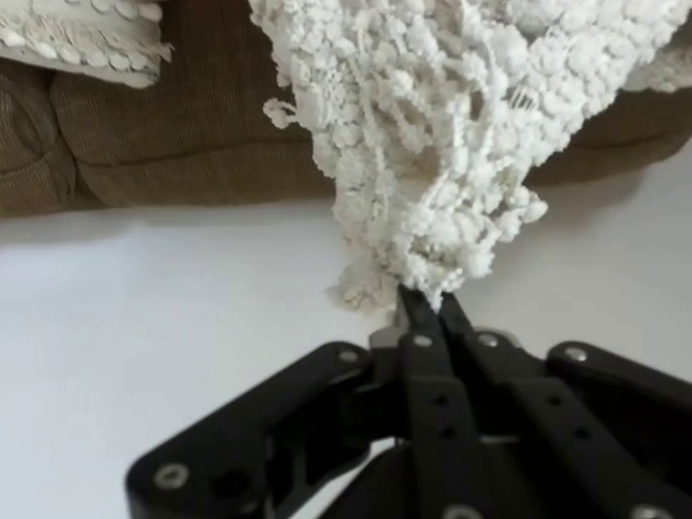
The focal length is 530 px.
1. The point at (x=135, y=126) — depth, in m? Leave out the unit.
0.524
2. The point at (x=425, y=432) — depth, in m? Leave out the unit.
0.089
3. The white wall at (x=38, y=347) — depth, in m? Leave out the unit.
0.627
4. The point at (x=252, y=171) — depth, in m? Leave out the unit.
0.567
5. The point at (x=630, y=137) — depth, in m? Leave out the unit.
0.581
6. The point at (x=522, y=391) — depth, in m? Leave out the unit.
0.101
